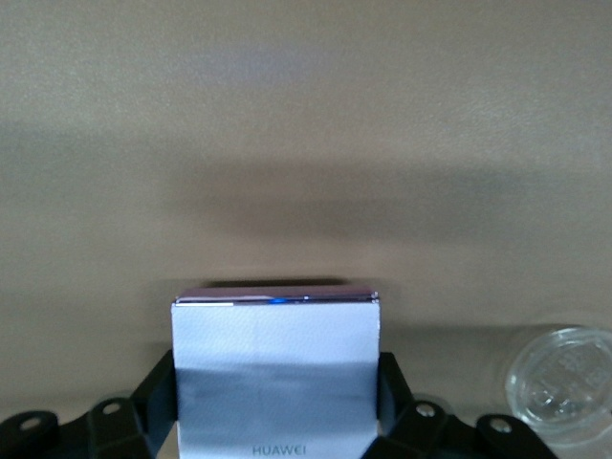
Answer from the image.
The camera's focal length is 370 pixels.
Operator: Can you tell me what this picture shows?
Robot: A black gripper is around a white, box-like object marked HUAWEI over a plain beige surface, with a clear round container at the right.
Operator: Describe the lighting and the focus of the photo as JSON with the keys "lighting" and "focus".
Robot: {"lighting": "dim and uneven, with soft shadows", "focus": "slightly soft"}
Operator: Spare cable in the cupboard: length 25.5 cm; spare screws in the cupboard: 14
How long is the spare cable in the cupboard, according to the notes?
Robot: 25.5 cm
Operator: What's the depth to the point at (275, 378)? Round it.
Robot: It's roughly 0.13 m from the lens.
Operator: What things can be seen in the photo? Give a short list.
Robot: White box-like object, black gripper, clear round container
